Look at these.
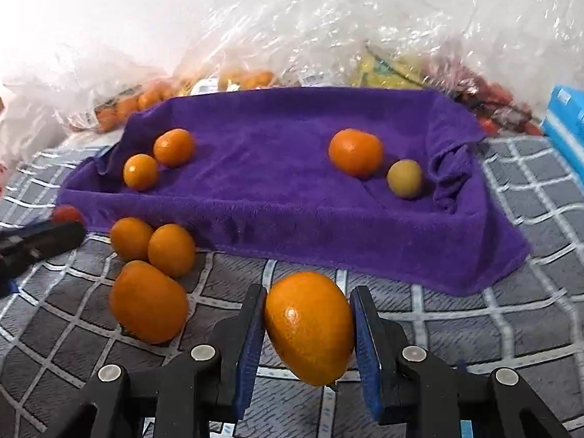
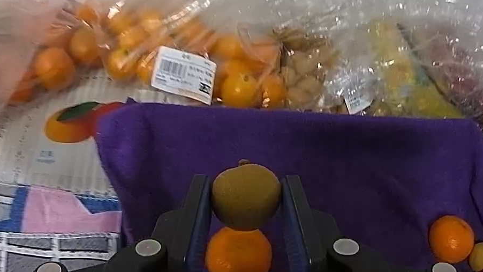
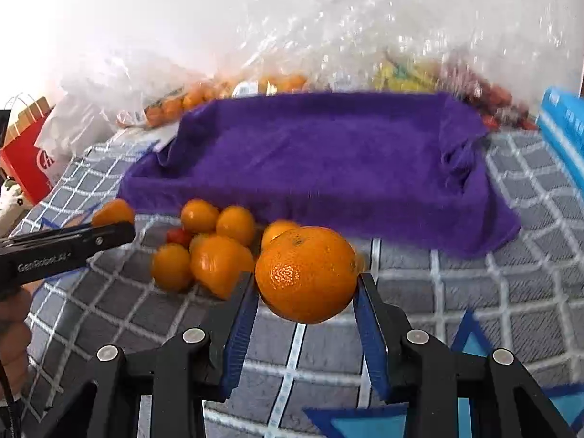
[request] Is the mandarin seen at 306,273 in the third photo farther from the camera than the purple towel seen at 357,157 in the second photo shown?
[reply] No
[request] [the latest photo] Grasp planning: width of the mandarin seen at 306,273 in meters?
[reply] About 0.039m
